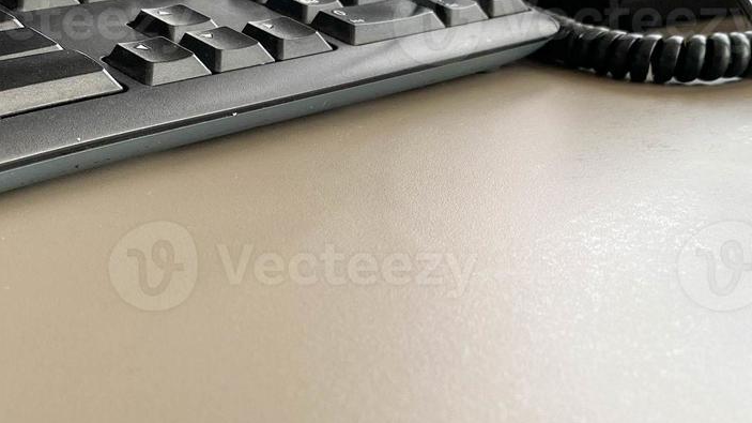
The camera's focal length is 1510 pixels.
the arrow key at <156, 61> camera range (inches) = 10.1
